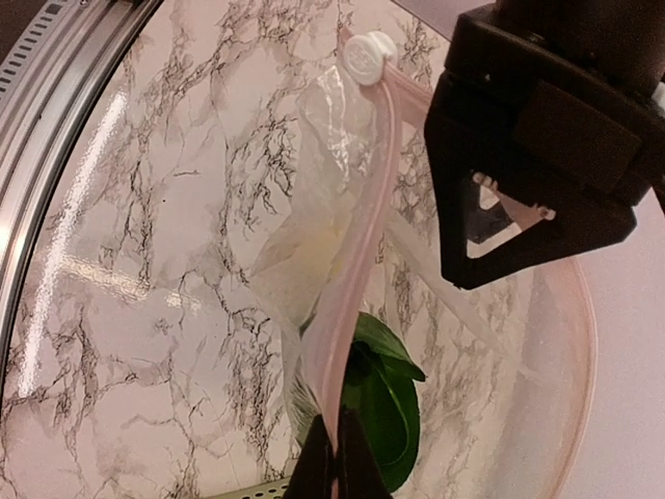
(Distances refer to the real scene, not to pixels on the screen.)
The estimated distance from point [618, 375] to point [271, 427] is 508 mm.
Point [494, 135] lies at roughly 82 mm from the camera.
Of point [271, 427] and point [462, 146], the one nearer the lens is point [462, 146].
